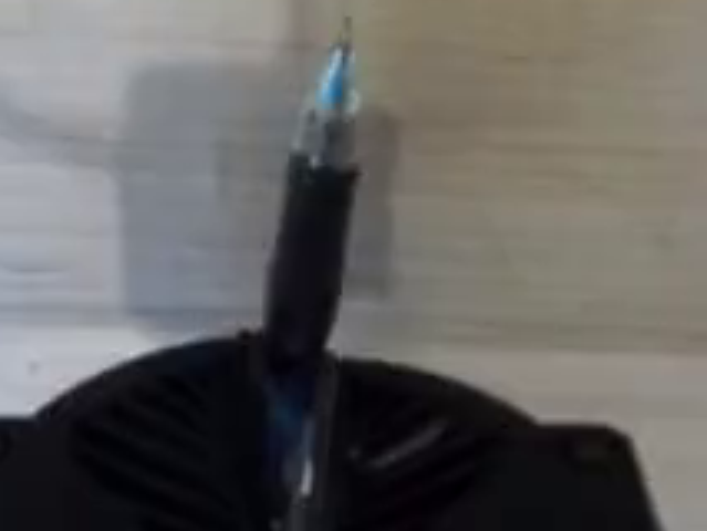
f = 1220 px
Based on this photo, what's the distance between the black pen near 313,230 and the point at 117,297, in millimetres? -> That's roughly 50 mm.
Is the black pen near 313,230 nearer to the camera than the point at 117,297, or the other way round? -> The black pen near 313,230 is closer to the camera.
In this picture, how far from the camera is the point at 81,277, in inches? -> 8.8 in or so.
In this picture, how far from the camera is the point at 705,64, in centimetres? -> 20.3 cm or so.
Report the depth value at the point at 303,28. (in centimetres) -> That's 19.6 cm.
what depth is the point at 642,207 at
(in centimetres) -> I'd say 21.8 cm.
